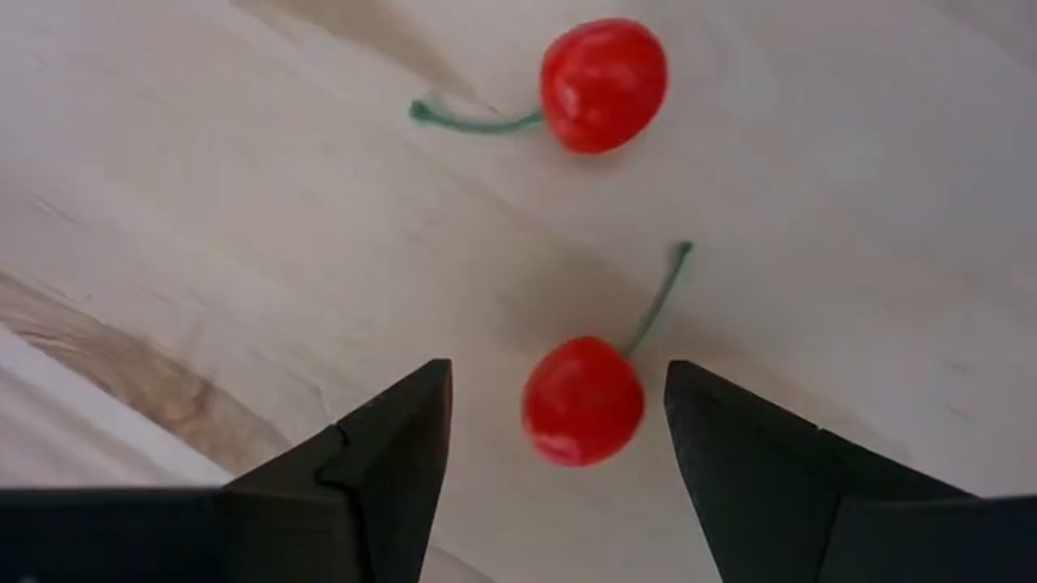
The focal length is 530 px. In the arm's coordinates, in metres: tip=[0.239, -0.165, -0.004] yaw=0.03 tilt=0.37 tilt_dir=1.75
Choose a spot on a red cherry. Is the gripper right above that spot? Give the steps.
Red cherry: at (585, 395)
Where the gripper would land: (571, 388)
Offset right in the image ≈ 0.002 m
Offset up in the image ≈ 0.000 m
Image right, in the arm's axes = (cos(yaw), sin(yaw)) = (cos(0.03), sin(0.03)) = (1.000, 0.030)
Image up, in the arm's axes = (-sin(yaw), cos(yaw)) = (-0.030, 1.000)
Move = offset right × image right + offset up × image up = 0.002 × (1.000, 0.030) + 0.000 × (-0.030, 1.000) = (0.002, 0.000) m
Target = tip + move = (0.239, -0.165) + (0.002, 0.000) = (0.241, -0.165) m
Length of the move = √(0.002² + 0.000²) = 0.002 m
Lined up (within 0.02 m)? 0.002 < 0.02, so yes
